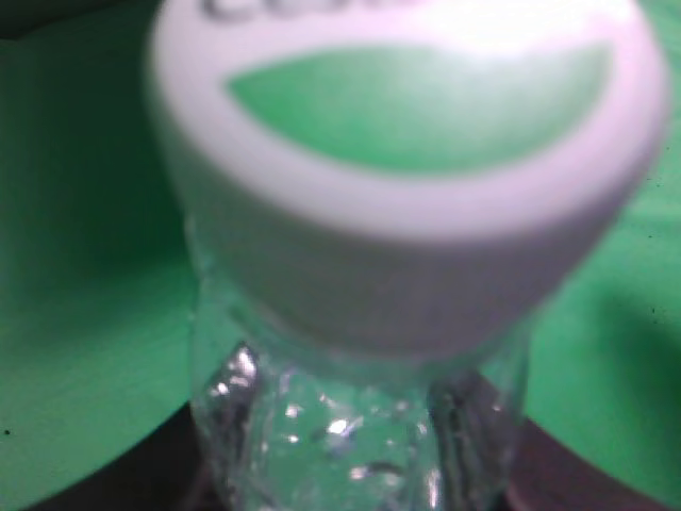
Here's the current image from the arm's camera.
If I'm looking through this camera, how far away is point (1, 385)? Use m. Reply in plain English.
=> 0.357 metres, roughly.
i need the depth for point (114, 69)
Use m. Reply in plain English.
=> Approximately 0.518 metres.
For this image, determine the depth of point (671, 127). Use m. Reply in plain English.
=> Close to 0.497 metres.
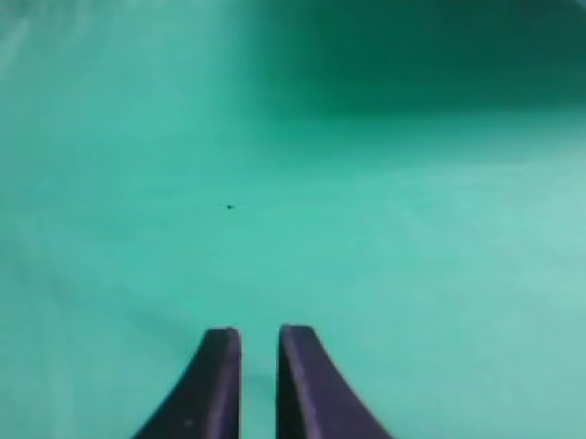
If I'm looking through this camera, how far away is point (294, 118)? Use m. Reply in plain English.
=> 0.471 metres, roughly.
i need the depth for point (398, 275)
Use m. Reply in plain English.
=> Approximately 0.345 metres.
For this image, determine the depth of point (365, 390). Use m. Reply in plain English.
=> Close to 0.292 metres.
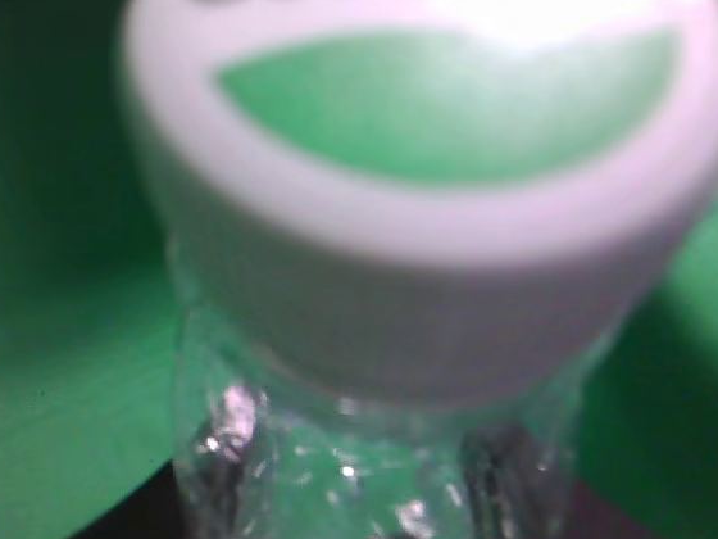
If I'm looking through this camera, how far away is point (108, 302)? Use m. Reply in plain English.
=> 0.395 metres, roughly.
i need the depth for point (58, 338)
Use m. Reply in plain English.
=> Approximately 0.383 metres.
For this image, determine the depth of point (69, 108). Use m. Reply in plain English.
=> Close to 0.471 metres.
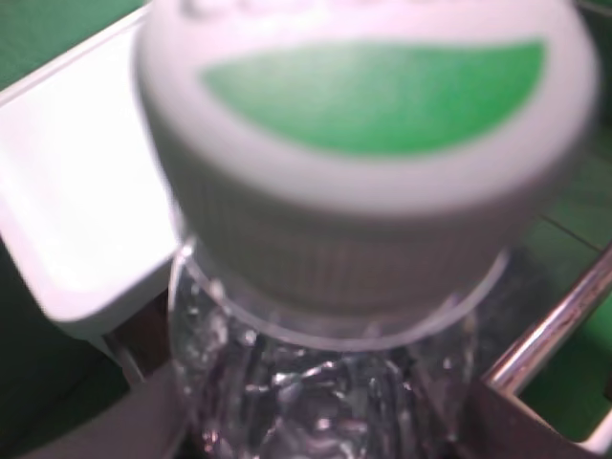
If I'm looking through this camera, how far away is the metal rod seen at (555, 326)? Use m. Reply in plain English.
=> 0.187 metres, roughly.
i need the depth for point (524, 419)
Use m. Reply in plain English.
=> Approximately 0.071 metres.
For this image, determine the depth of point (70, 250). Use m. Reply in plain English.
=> Close to 0.213 metres.
